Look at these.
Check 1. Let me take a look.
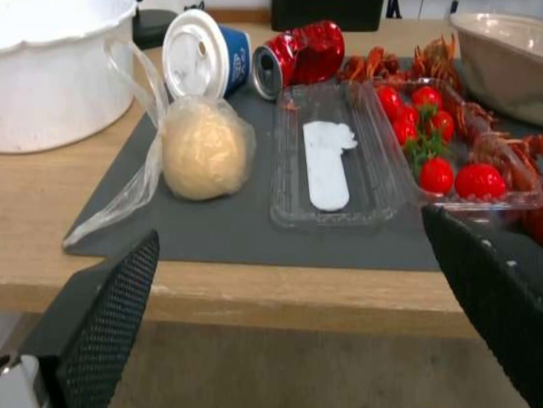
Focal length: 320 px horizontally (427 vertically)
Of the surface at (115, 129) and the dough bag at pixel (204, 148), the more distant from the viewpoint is the surface at (115, 129).
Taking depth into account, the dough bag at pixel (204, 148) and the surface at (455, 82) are 0.32 meters apart.
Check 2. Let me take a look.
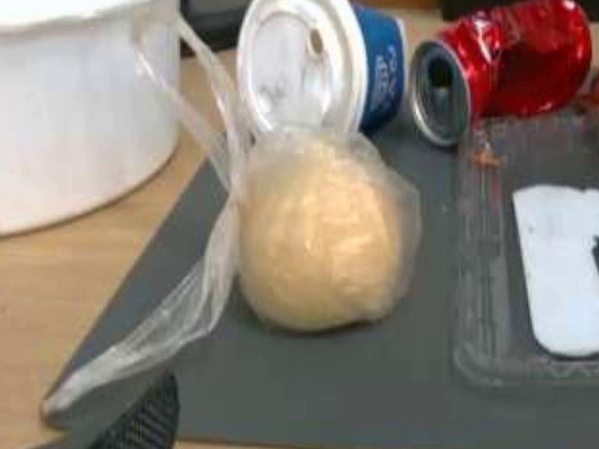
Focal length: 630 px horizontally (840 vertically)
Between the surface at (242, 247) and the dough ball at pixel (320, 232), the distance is 0.04 meters.
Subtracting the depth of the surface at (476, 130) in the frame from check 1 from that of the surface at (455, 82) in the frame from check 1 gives 0.08 meters.
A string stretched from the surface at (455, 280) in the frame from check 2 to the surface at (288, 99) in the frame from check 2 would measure 0.15 meters.
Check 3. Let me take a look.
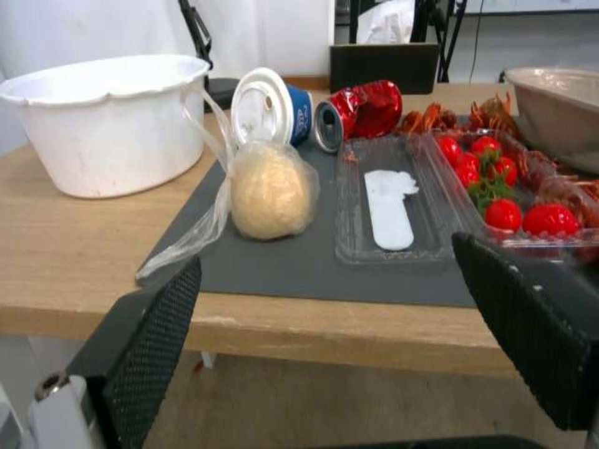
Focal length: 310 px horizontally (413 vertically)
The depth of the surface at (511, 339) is 0.09 meters.
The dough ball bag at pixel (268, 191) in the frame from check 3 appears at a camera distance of 0.27 meters.
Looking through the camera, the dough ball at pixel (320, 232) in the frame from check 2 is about 0.27 meters away.
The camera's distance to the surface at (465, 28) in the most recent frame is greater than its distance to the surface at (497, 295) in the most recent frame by 2.36 meters.
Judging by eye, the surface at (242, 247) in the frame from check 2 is 0.29 meters from the camera.
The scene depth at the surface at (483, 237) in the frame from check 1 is 0.09 meters.
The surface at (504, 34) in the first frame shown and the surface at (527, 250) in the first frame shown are 0.48 meters apart.
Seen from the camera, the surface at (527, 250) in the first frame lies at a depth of 0.09 meters.
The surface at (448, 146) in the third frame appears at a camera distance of 0.37 meters.
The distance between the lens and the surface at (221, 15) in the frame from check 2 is 0.65 meters.
